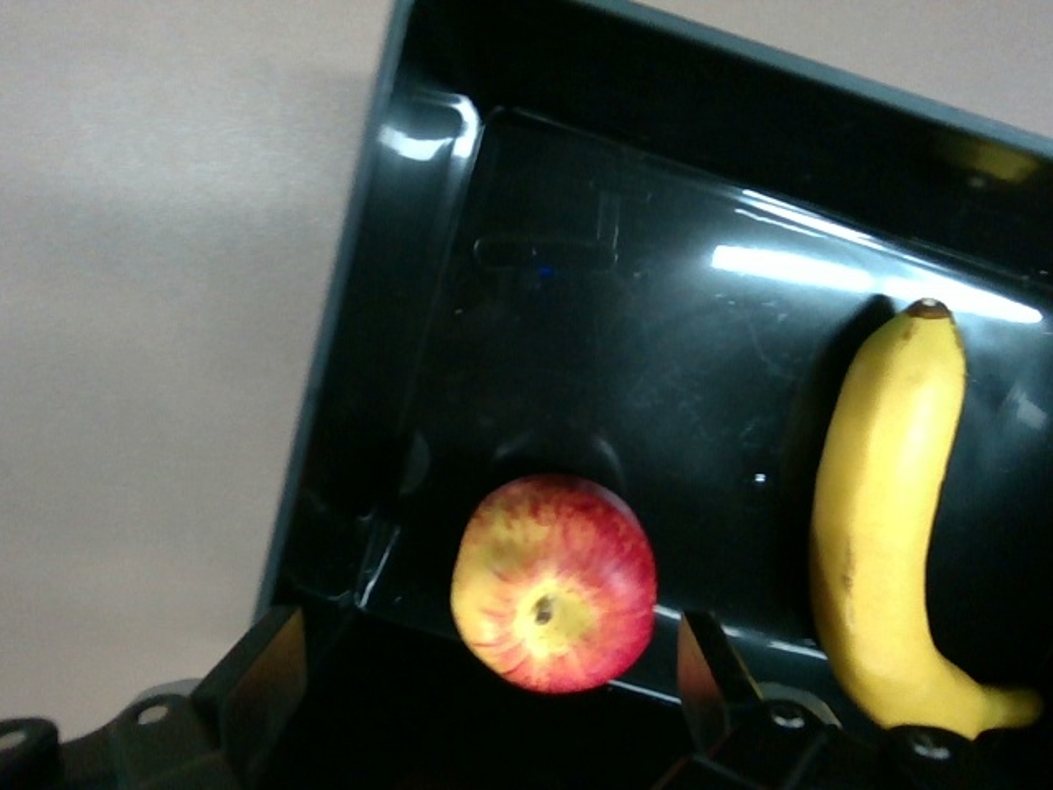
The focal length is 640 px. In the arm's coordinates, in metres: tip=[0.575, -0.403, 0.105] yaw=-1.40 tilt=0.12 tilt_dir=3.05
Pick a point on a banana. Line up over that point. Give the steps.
Banana: pixel (894, 427)
Spot straight below the gripper: (503, 569)
Offset right in the picture ≈ 0.136 m
Offset up in the picture ≈ 0.040 m
Picture right, in the arm's axes = (cos(yaw), sin(yaw)) = (cos(-1.40), sin(-1.40)) = (0.170, -0.985)
Picture up, in the arm's axes = (-sin(yaw), cos(yaw)) = (0.985, 0.170)
Move = offset right × picture right + offset up × picture up = 0.136 × (0.170, -0.985) + 0.040 × (0.985, 0.170) = (0.063, -0.127) m
Goal = tip + move = (0.575, -0.403) + (0.063, -0.127) = (0.638, -0.530) m
Distance to move = √(0.063² + (-0.127)²) = 0.142 m
Lined up already (within 0.02 m)? 0.142 ≥ 0.02, so no
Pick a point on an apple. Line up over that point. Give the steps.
Apple: pixel (553, 593)
Spot straight below the gripper: (503, 569)
Offset right in the picture ≈ 0.017 m
Offset up in the picture ≈ -0.008 m
Picture right, in the arm's axes = (cos(yaw), sin(yaw)) = (cos(-1.40), sin(-1.40)) = (0.170, -0.985)
Picture up, in the arm's axes = (-sin(yaw), cos(yaw)) = (0.985, 0.170)
Move = offset right × picture right + offset up × picture up = 0.017 × (0.170, -0.985) + (-0.008) × (0.985, 0.170) = (-0.005, -0.018) m
Goal = tip + move = (0.575, -0.403) + (-0.005, -0.018) = (0.570, -0.421) m
Distance to move = √((-0.005)² + (-0.018)²) = 0.019 m
Lined up already (within 0.02 m)? 0.019 < 0.02, so yes
